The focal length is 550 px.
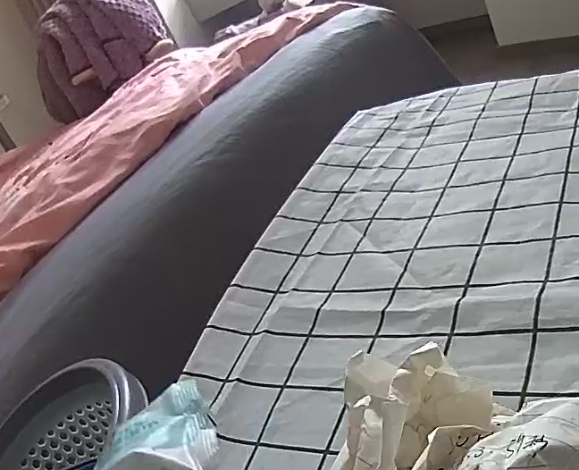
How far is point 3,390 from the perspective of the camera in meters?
0.52

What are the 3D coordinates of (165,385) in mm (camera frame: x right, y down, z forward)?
(-150, 165, 617)

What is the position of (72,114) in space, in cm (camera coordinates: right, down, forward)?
(-88.1, -50.8, 204.9)

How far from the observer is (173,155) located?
77.5 cm

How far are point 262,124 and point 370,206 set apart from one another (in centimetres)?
43.8

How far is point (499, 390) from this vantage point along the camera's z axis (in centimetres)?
23.2

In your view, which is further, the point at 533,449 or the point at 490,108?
the point at 490,108

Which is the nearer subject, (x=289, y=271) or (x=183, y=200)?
(x=289, y=271)

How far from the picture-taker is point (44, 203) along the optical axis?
763 millimetres

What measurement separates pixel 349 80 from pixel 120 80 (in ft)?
4.10

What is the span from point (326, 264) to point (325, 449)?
156 millimetres

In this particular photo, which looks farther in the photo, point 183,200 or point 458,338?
point 183,200

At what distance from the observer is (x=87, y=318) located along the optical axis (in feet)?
1.92

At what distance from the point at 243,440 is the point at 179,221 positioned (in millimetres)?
435

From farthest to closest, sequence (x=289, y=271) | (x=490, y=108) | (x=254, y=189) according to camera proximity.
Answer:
(x=254, y=189)
(x=490, y=108)
(x=289, y=271)

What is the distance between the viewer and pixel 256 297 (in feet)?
1.28

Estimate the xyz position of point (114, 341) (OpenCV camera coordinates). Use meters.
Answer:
(-0.201, 0.107, 0.594)

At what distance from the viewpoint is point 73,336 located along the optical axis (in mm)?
569

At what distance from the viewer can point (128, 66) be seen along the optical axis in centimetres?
192.1

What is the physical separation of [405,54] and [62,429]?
0.96 m

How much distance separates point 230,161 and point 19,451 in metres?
0.46

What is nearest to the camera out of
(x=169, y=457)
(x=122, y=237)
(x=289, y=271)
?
(x=169, y=457)

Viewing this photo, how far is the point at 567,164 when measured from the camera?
0.36 m
